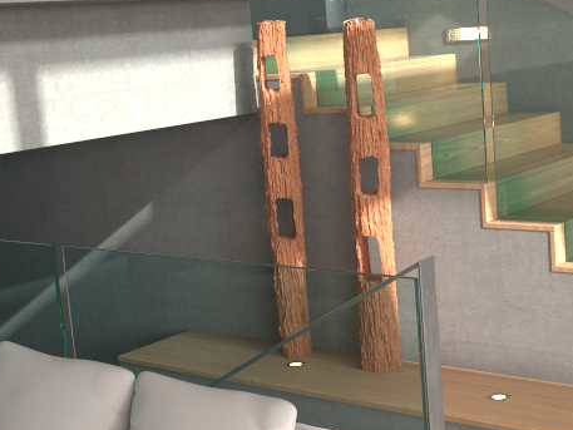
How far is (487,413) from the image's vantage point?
449 centimetres

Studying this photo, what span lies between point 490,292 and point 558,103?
2.92 feet

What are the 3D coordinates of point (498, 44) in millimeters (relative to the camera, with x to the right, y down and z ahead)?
(914, -736, 4764)

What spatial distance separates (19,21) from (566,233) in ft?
8.00

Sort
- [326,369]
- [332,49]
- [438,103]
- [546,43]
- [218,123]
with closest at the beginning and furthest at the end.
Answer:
[326,369]
[546,43]
[438,103]
[332,49]
[218,123]

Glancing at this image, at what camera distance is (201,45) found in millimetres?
5256

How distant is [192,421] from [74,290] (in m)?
1.33

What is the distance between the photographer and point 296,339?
294 centimetres

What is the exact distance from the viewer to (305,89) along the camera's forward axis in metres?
5.37

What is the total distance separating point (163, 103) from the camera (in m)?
5.08

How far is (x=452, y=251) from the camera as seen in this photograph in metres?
5.00

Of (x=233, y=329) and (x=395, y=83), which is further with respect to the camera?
(x=395, y=83)

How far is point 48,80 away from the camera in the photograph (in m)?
4.58

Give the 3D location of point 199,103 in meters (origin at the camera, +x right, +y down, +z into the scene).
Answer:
(-0.41, -0.53, 5.26)

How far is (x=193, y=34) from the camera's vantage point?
17.1 ft

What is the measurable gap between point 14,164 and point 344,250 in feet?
8.46

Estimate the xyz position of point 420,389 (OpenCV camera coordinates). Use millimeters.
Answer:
(329, 426, 2709)

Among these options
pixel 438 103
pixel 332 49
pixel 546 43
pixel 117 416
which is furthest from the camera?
pixel 332 49

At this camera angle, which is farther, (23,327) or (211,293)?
(23,327)

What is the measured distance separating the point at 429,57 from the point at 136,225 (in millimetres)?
2159

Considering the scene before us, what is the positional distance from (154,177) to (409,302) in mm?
3657

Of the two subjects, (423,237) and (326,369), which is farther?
(423,237)

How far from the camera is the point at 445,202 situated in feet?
16.3
